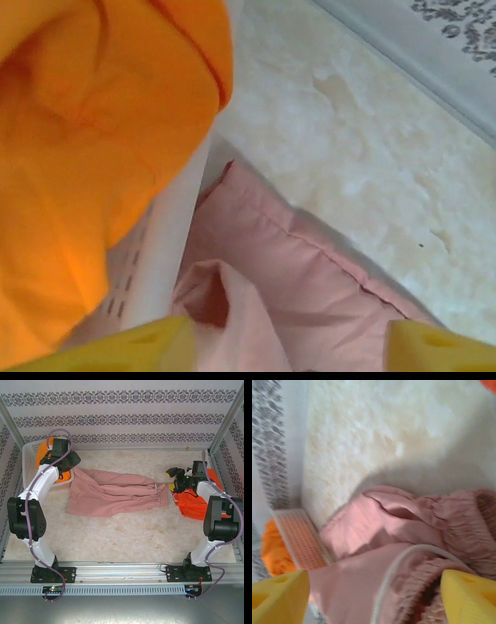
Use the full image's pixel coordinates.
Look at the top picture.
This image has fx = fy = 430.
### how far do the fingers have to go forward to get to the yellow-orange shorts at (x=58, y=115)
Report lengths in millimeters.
54

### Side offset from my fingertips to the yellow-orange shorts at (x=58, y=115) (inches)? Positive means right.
-2.8

